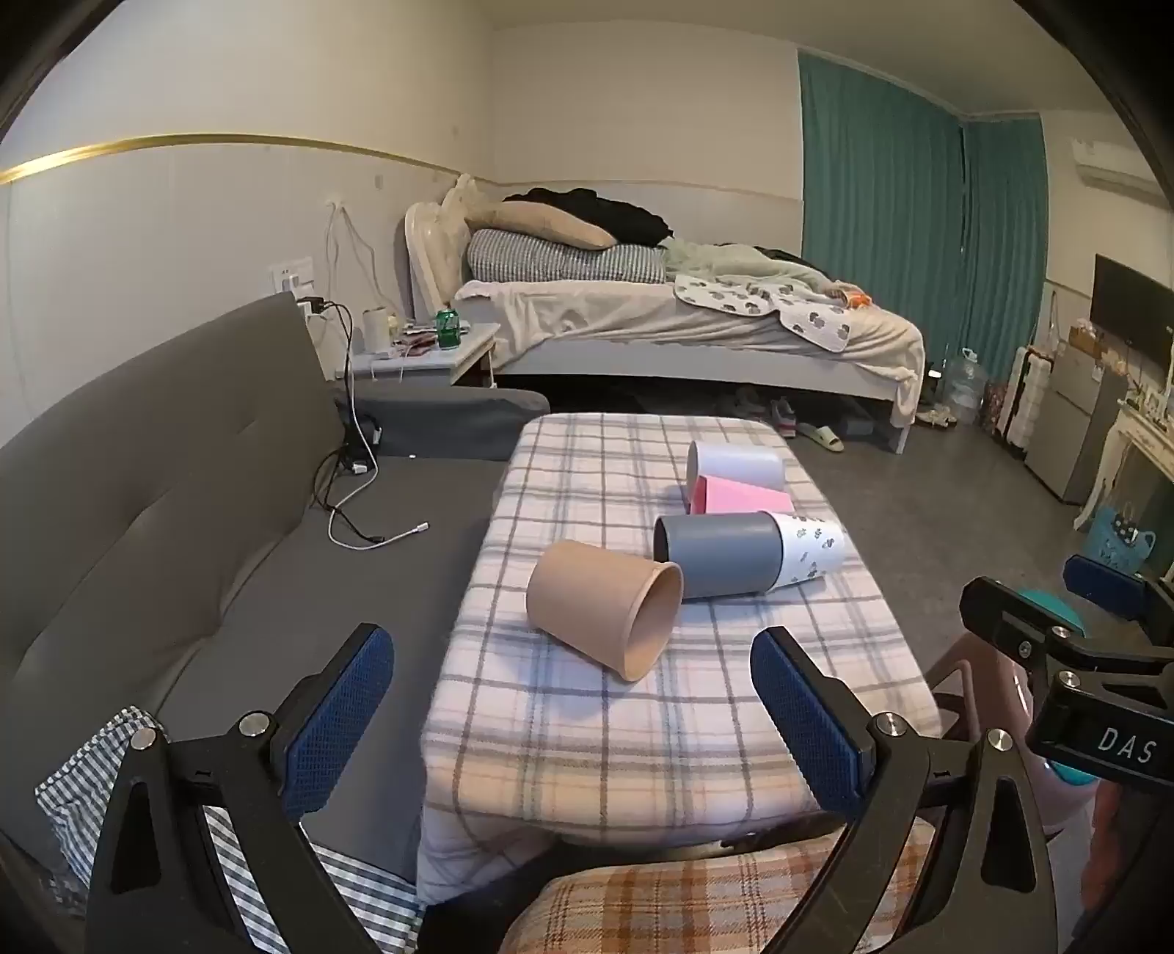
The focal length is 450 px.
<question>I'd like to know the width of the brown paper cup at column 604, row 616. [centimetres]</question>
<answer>7.6</answer>
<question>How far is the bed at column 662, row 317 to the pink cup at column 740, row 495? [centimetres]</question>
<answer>133.8</answer>
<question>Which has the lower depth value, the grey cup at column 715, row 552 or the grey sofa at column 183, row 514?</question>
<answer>grey cup</answer>
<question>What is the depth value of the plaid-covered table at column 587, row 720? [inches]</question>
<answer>11.2</answer>
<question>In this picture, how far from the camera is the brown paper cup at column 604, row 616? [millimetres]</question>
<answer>281</answer>
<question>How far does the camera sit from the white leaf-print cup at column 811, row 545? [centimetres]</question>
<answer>35.1</answer>
